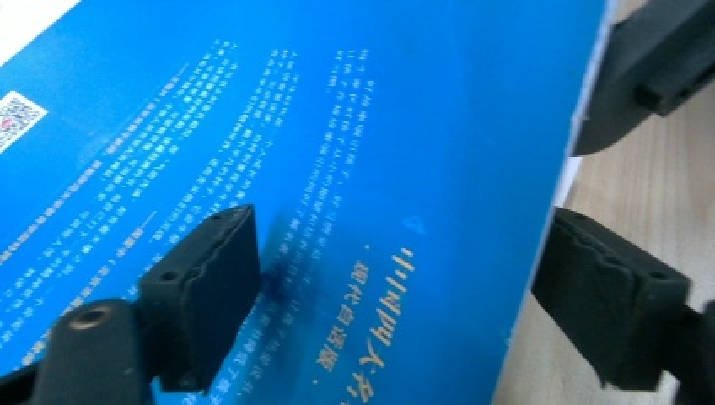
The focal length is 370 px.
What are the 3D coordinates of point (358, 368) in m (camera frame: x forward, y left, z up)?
(0.097, 0.000, -0.044)

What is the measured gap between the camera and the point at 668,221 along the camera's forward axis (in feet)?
0.422

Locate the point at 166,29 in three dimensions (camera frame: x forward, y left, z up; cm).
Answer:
(20.2, 10.7, 9.6)

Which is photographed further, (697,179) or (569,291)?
(697,179)

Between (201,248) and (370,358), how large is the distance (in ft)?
0.172

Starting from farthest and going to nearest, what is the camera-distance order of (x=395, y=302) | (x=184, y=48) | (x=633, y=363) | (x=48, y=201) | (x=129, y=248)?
(x=184, y=48)
(x=48, y=201)
(x=129, y=248)
(x=395, y=302)
(x=633, y=363)

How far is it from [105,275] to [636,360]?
15.2 cm

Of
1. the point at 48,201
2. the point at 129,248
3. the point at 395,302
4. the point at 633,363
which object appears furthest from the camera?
the point at 48,201

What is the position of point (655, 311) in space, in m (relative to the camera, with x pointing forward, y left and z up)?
(0.059, -0.048, -0.018)

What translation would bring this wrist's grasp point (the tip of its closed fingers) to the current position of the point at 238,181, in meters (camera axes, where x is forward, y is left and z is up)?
(0.030, 0.057, 0.016)

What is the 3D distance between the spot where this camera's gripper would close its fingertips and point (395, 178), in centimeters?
1.7

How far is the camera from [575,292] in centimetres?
7.4

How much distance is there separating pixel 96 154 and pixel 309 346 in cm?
14.1

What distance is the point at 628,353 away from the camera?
0.202ft

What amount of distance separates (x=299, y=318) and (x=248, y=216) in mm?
34

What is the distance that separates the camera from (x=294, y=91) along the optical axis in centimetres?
16.5

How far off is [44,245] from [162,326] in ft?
0.419

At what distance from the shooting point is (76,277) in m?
0.131

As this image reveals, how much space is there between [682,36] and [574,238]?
4.2cm

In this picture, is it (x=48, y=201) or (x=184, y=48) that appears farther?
(x=184, y=48)

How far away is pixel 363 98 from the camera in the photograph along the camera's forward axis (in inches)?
5.89

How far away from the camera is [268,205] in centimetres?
13.5

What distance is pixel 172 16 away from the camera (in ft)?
0.679

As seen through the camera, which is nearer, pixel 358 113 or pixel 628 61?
pixel 628 61

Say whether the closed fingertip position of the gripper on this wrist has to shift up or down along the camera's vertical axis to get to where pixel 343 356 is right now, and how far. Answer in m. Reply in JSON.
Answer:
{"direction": "down", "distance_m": 0.034}

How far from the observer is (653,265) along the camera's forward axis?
63 millimetres

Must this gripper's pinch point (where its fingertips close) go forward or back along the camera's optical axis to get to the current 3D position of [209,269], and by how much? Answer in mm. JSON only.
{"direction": "back", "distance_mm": 42}
